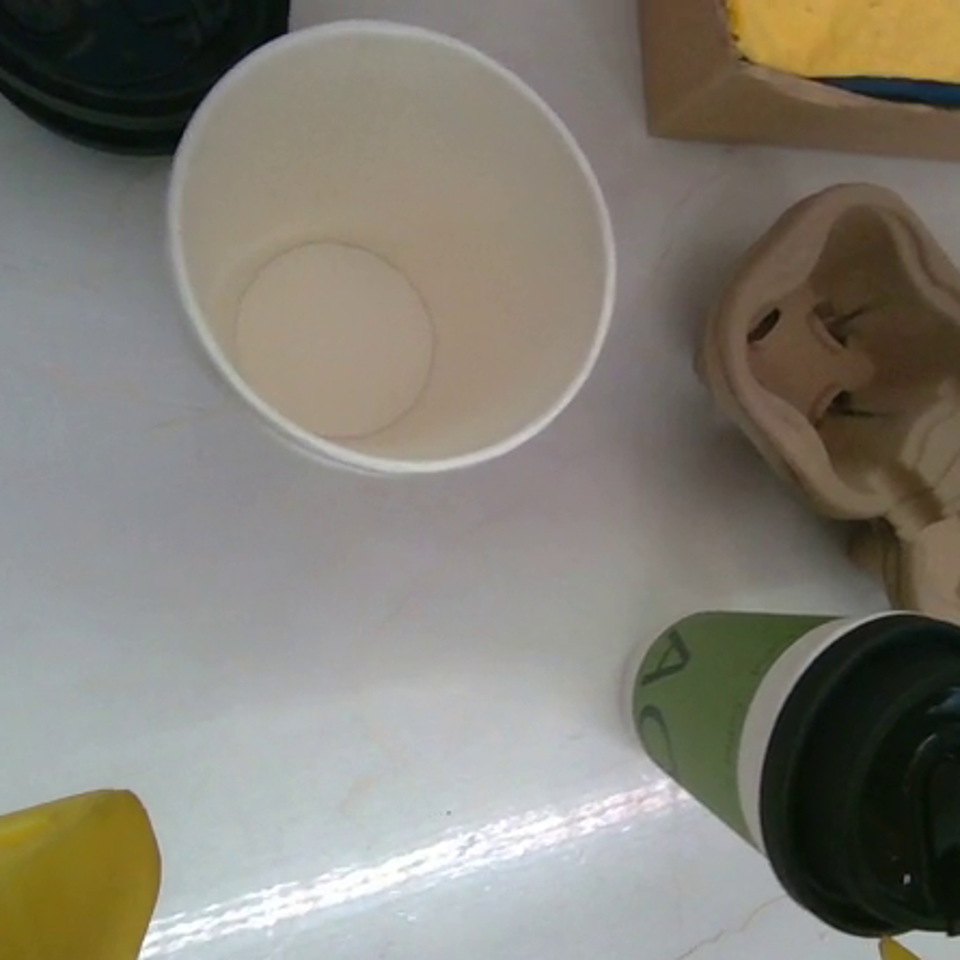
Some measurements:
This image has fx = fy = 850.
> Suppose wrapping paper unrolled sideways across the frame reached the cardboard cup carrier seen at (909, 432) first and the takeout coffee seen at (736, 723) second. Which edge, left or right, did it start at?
right
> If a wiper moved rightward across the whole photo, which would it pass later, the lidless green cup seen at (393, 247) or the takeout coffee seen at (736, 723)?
the takeout coffee
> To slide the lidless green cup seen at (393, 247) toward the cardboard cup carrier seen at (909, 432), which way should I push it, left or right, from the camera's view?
right
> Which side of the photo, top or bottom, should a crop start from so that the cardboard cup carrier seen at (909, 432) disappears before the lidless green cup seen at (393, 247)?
bottom
